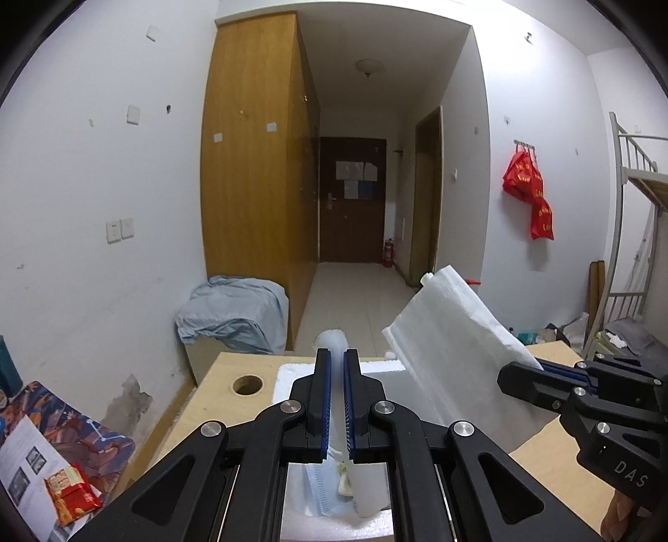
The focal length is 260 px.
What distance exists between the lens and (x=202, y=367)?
4.237 feet

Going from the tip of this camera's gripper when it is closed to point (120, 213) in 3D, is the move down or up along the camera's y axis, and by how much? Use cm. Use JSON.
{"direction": "up", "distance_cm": 35.8}

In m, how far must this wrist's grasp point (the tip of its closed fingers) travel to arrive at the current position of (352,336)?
1.987

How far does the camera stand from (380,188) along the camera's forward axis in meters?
3.810

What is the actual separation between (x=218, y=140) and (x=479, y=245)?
1.855 metres

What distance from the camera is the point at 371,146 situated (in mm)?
3572

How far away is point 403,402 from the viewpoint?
0.839ft

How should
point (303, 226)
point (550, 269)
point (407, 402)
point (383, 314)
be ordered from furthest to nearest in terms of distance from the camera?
point (383, 314) > point (303, 226) > point (550, 269) > point (407, 402)

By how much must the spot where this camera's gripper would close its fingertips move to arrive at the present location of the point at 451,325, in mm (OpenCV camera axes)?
(66, -15, 3)

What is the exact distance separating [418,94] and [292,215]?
7.594 ft

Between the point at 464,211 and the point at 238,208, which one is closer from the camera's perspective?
the point at 238,208

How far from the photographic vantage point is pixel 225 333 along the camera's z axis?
1.200 m

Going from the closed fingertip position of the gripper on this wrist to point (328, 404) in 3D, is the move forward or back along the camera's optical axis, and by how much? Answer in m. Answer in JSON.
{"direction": "back", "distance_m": 0.043}

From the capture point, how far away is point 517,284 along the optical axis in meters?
1.529

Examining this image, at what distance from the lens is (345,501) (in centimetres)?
21.0

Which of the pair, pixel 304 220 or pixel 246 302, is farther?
pixel 304 220

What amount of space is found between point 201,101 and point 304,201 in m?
1.354

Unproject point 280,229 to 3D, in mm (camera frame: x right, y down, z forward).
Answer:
(-341, -375, 1539)

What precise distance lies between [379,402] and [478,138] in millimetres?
1923

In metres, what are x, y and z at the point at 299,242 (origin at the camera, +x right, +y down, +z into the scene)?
(-0.297, -0.401, 2.094)

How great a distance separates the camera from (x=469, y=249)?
1.659 m

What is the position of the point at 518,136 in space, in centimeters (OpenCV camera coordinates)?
(123.2, -104.2, 116.5)

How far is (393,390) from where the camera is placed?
9.98 inches

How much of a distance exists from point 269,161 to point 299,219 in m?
0.728

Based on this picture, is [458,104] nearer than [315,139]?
Yes

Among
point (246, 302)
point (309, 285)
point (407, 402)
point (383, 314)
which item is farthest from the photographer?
point (309, 285)

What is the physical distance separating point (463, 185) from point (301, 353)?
5.823 feet
